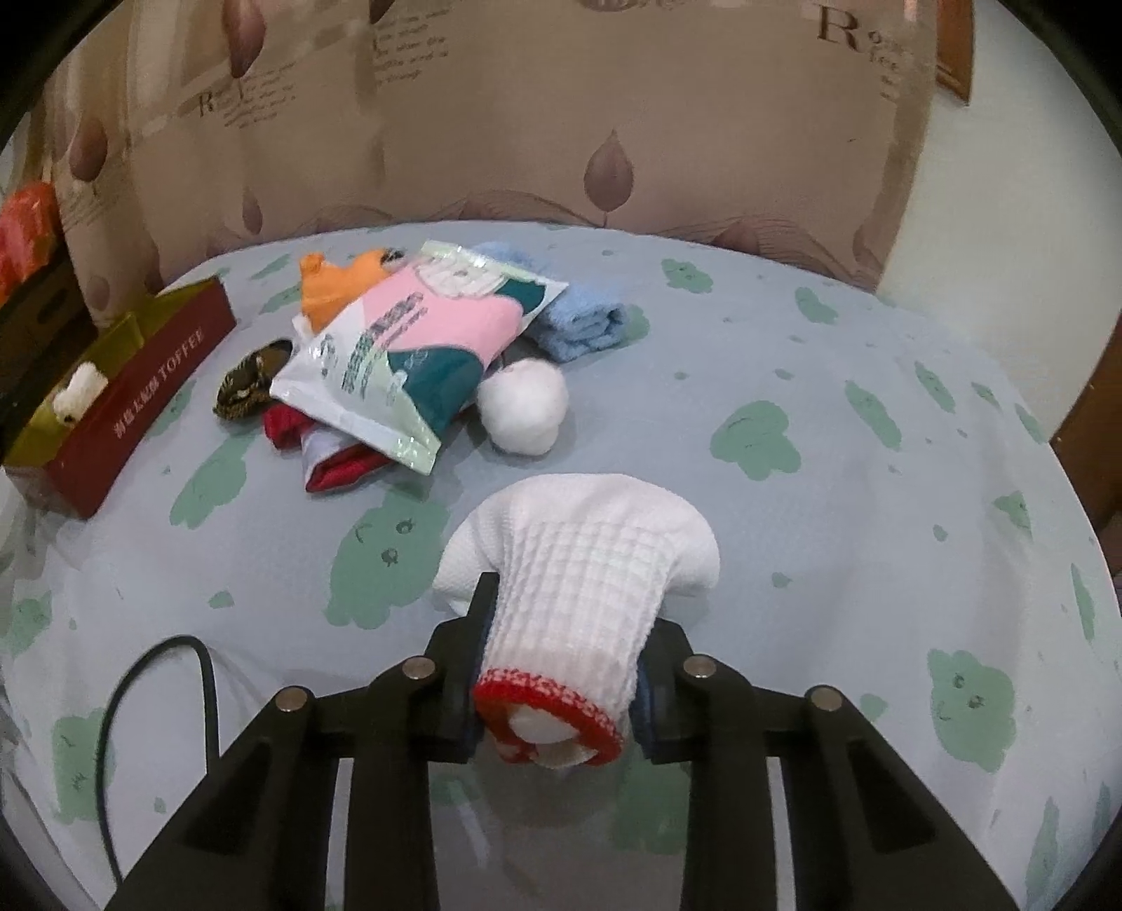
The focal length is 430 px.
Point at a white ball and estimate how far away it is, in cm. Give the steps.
Location: (524, 403)
Endpoints: (512, 364), (539, 455)
Size in pixels = √((539 - 512)² + (455 - 364)²) = 95 px
Real size ≈ 4.0 cm
Depth = focal length · real size / size in pixels = 430 · 4.0 / 95 = 18.1 cm
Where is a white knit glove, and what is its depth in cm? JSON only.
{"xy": [586, 555], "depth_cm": 9.1}
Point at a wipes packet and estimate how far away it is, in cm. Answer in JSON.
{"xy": [399, 361], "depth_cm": 15.6}
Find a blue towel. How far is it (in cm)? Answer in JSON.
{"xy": [582, 321], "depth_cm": 22.4}
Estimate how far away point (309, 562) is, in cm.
15.0
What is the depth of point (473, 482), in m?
0.180
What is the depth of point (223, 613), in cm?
13.0
